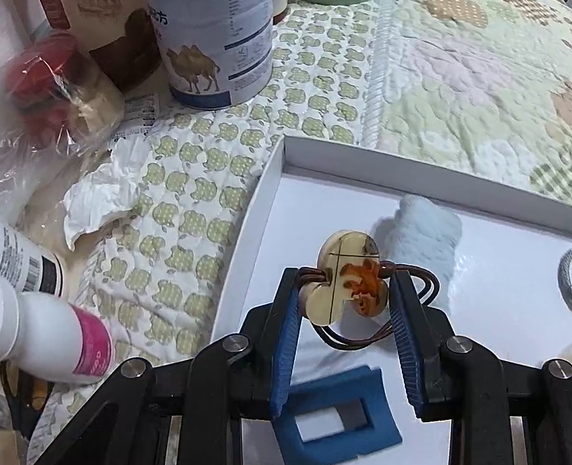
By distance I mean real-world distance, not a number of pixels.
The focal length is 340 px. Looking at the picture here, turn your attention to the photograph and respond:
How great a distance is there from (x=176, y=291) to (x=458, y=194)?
0.682ft

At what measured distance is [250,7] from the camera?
20.0cm

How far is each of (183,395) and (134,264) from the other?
168 millimetres

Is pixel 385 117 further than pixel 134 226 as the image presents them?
Yes

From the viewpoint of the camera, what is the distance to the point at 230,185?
245 mm

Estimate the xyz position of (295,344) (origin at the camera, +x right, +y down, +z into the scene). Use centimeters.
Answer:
(0.2, 3.5, 10.4)

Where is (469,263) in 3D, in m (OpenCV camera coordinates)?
(0.128, 0.025, 0.218)

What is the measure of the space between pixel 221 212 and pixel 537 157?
290 mm

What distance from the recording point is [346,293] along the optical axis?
113 millimetres

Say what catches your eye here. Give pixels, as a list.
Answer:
- hair tie (349, 281)

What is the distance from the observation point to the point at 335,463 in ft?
0.49

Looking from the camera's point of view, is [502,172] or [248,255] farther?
[502,172]

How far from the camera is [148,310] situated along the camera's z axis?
0.685 ft

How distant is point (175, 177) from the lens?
0.813 feet

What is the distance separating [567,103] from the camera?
29.1cm

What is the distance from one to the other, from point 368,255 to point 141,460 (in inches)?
3.67

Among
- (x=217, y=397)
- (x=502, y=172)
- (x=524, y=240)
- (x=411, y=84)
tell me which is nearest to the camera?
(x=217, y=397)

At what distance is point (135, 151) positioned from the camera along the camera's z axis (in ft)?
0.77
